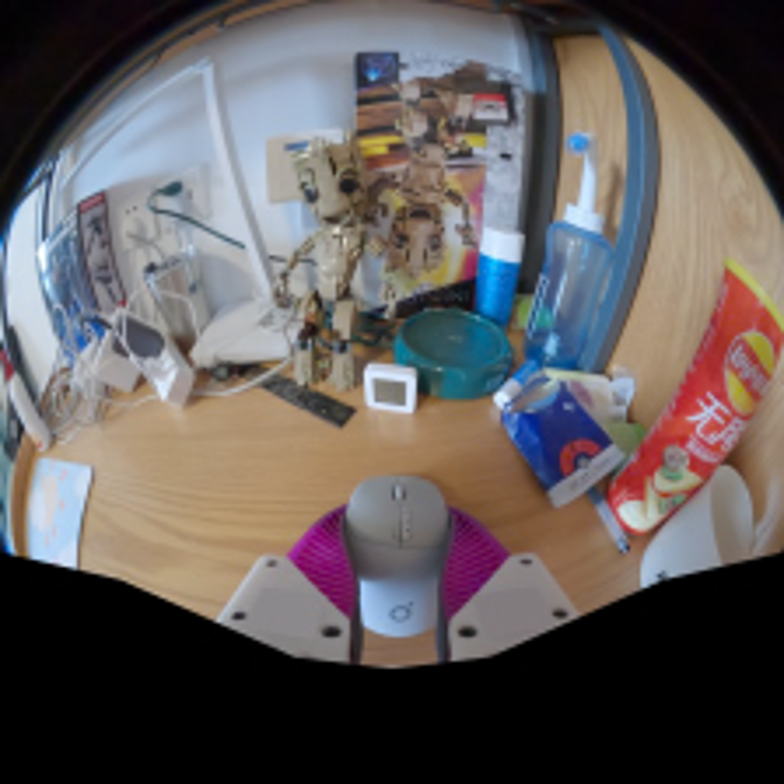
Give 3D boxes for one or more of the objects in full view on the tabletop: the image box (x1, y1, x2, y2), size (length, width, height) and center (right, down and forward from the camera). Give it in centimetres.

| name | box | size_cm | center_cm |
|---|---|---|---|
| blue tissue pack | [500, 371, 623, 508] | [11.0, 7.2, 3.1] | [13.4, 3.8, 22.9] |
| white digital clock | [364, 364, 416, 413] | [4.3, 1.1, 4.4] | [-0.1, -0.1, 26.2] |

